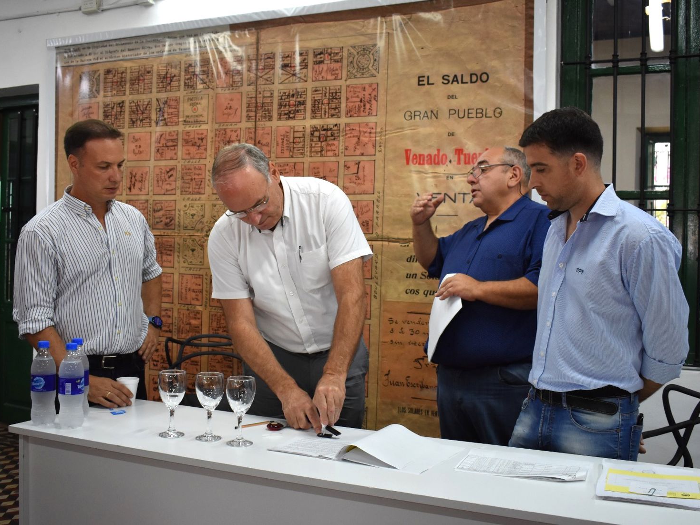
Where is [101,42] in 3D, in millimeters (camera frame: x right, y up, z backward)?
(-1547, 1373, -3736)

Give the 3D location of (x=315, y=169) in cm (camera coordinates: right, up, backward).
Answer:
(-18, 50, -321)

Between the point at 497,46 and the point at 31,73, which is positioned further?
the point at 31,73

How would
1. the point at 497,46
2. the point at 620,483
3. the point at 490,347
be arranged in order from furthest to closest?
the point at 497,46, the point at 490,347, the point at 620,483

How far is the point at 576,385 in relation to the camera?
1.66 metres

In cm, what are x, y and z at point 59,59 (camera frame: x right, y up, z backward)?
(-188, 131, -387)

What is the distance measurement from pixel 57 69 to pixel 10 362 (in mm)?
2168

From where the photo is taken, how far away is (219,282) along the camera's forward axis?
2.19m

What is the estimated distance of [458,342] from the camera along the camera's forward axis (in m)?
2.16

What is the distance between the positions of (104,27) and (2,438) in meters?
2.88

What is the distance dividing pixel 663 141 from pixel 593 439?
1708 mm

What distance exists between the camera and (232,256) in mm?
2219

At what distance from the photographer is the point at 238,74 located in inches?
134

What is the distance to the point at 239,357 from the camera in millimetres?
3186

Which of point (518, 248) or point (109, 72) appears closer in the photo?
point (518, 248)

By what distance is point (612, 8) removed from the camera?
2838mm

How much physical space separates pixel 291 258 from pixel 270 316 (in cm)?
24

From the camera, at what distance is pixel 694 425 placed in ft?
7.46

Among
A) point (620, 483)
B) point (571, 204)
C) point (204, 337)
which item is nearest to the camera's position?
point (620, 483)

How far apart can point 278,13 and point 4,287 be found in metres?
3.03

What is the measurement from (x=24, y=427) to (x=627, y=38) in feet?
9.70

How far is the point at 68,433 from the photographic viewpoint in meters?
1.73

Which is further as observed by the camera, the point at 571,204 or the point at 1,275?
the point at 1,275
